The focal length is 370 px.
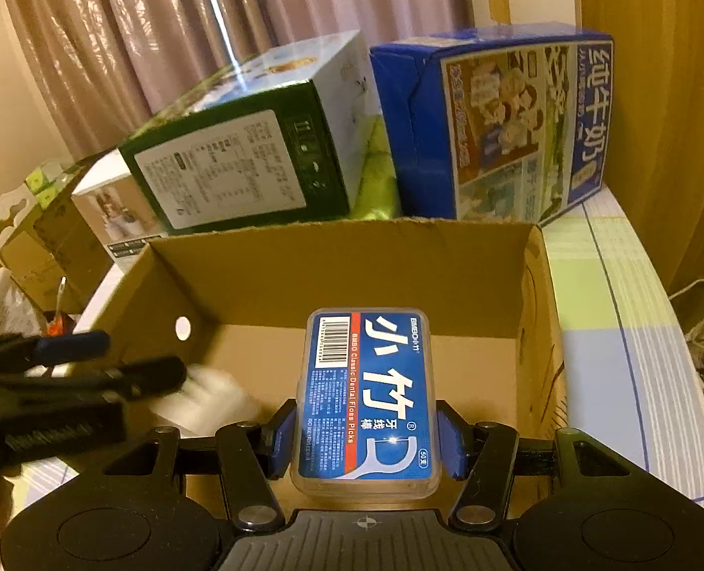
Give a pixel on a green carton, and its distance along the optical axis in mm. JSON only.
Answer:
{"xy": [248, 159], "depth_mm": 287}

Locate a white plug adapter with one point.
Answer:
(203, 397)

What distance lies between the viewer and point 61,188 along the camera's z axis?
3.055 feet

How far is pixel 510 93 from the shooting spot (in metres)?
0.267

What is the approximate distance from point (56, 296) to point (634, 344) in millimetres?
1404

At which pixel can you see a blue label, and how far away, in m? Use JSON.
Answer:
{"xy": [367, 397], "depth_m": 0.124}

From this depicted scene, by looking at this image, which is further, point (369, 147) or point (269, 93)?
point (369, 147)

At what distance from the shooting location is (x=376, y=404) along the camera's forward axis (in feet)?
0.401

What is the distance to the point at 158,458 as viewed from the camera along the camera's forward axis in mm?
69

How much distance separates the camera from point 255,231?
282 mm

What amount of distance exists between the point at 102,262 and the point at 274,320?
1.094 m

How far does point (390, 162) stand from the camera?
39.1cm

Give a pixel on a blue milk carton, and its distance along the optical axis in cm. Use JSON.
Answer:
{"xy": [501, 119], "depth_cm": 28.0}

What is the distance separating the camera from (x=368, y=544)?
4.8 cm

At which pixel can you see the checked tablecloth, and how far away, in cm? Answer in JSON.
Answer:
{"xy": [626, 343], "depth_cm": 27.5}

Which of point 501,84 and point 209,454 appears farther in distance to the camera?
point 501,84

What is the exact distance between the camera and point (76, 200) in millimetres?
376

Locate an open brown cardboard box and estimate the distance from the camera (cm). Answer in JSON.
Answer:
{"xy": [347, 268], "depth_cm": 28.8}

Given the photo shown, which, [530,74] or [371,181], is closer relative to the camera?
[530,74]

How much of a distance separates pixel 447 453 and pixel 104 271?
1.351 meters

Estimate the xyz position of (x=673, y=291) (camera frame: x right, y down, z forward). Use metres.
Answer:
(0.690, -0.006, 0.581)

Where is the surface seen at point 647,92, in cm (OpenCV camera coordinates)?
(40.3, -28.5, 34.3)

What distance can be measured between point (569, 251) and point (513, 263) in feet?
0.600
